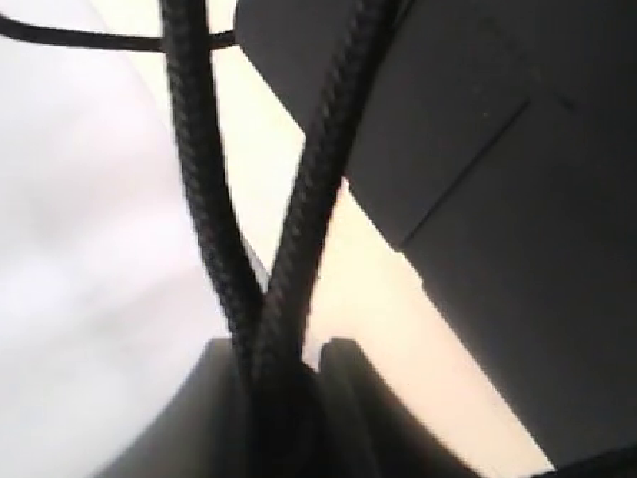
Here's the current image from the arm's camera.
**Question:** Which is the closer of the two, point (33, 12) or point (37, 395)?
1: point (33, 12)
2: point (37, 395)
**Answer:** 2: point (37, 395)

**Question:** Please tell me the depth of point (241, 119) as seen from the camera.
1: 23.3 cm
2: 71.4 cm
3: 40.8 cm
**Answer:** 3: 40.8 cm

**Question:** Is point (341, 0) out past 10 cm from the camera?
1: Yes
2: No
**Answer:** 1: Yes

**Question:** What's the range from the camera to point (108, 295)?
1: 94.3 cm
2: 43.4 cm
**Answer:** 2: 43.4 cm

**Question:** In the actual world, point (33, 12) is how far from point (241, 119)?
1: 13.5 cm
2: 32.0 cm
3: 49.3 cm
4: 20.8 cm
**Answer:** 4: 20.8 cm

